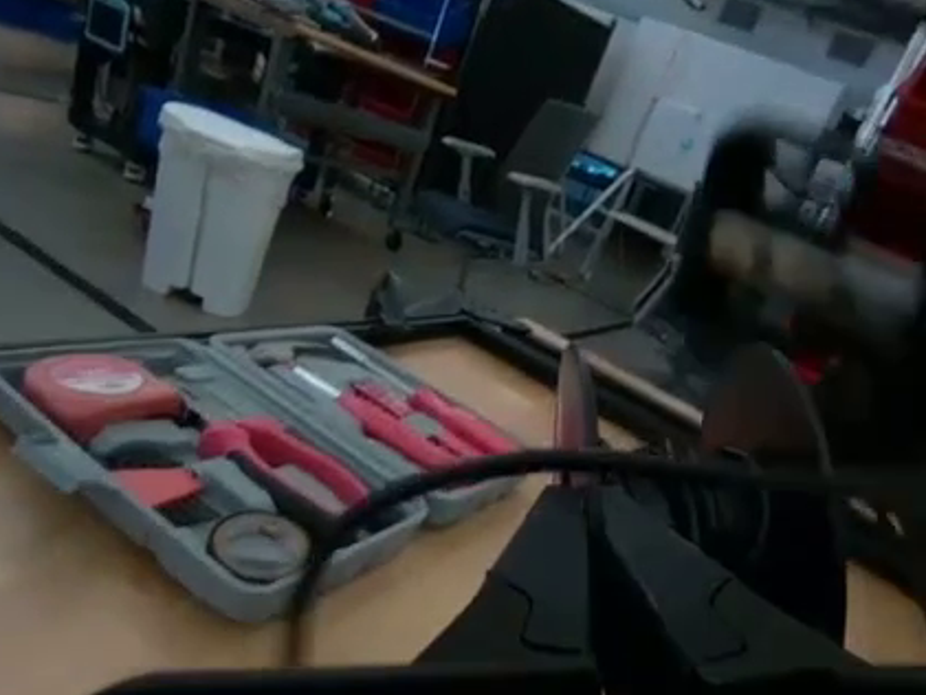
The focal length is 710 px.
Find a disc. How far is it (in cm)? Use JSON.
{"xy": [258, 546], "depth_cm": 30.2}
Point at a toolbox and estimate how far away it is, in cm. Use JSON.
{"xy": [337, 368], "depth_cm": 49.5}
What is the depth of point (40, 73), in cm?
468.1
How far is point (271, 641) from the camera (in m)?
0.283
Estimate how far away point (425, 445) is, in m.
0.434
